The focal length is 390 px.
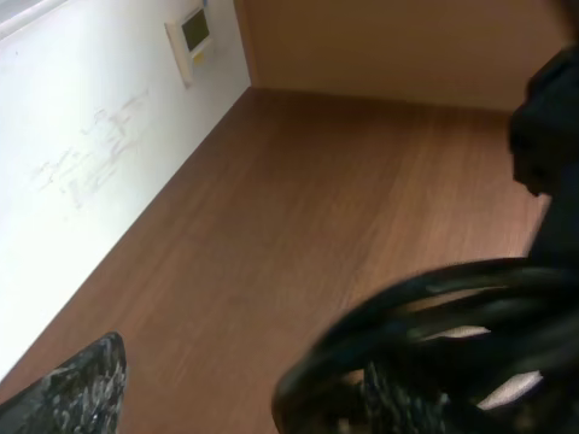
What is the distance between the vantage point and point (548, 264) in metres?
0.096

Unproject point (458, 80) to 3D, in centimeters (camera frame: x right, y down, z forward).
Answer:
(33.5, -27.3, 81.1)

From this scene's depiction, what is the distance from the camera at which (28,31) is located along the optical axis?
46.7 cm

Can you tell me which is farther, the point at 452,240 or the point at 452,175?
the point at 452,175

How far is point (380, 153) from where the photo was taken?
2.519 ft

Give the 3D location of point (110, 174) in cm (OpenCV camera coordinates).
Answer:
(-30.4, -7.3, 63.9)

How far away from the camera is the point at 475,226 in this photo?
0.630 metres

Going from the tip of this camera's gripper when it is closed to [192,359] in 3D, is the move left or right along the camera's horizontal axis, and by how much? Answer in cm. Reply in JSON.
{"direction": "left", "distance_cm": 12.3}

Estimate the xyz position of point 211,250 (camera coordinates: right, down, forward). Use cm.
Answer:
(-13.2, 5.6, 65.1)

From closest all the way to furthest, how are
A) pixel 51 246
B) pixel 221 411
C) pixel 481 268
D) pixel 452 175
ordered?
pixel 481 268
pixel 221 411
pixel 51 246
pixel 452 175

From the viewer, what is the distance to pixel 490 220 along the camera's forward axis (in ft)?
2.079

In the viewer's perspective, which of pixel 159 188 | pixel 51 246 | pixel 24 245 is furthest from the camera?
pixel 159 188

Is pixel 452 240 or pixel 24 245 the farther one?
pixel 452 240

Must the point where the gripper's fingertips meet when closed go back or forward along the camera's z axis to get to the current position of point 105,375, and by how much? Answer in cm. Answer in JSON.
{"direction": "back", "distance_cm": 1.7}

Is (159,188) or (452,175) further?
(159,188)

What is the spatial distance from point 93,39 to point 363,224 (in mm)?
506

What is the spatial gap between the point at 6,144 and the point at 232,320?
38.2 centimetres

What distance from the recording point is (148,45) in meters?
0.659

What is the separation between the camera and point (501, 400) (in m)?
0.094

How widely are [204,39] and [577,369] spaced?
0.827 metres

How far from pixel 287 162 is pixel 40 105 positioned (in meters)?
0.439

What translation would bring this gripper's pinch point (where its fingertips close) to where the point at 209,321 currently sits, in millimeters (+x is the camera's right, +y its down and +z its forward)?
(-107, 118, 467)

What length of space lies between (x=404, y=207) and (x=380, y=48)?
36.5 cm

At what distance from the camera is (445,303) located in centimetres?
9.5

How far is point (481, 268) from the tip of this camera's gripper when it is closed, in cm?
6.1

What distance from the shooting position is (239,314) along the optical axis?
0.566 metres

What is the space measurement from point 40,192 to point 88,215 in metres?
0.097
